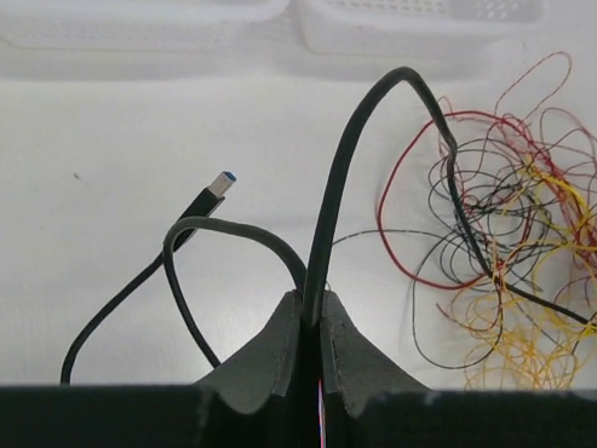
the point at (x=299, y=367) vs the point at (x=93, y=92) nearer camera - The point at (x=299, y=367)
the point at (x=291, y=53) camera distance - 19.5 inches
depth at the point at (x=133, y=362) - 15.0 inches
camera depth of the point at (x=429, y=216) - 19.2 inches
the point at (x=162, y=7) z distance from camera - 13.8 inches
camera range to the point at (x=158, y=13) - 13.8 inches
